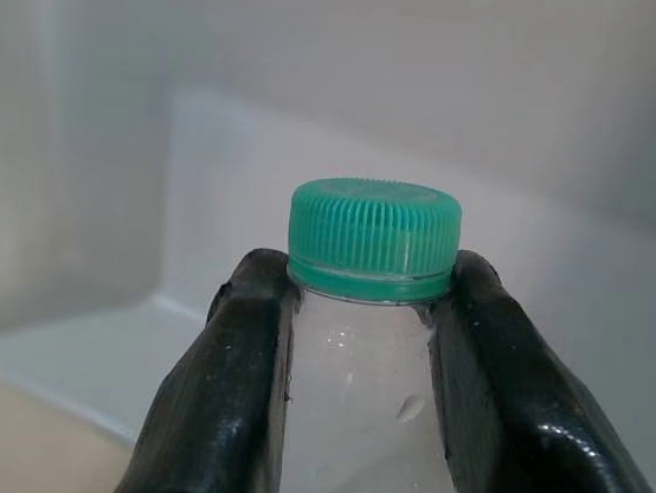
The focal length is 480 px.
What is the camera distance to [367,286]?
78 millimetres

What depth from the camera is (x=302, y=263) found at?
8.2cm

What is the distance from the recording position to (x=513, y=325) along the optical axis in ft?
0.229

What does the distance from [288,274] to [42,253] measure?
17.1cm

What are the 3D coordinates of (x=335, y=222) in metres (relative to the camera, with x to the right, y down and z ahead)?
(0.001, -0.004, 0.076)

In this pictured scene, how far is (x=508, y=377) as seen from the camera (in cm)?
6.2

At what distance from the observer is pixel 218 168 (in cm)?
18.5

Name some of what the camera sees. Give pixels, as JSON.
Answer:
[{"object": "clear bottle", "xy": [359, 445]}]

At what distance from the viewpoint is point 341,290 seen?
0.079 meters

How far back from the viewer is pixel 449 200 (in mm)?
83

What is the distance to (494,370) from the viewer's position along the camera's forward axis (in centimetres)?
6.3

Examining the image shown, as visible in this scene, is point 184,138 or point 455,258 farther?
point 184,138

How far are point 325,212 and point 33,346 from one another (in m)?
0.173

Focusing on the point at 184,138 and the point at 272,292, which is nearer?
the point at 272,292

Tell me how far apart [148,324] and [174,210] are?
5.2cm

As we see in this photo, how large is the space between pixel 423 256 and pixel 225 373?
1.43 inches

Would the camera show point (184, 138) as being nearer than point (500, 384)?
No

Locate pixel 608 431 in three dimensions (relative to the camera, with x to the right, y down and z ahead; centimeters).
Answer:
(3.5, 2.3, 6.0)
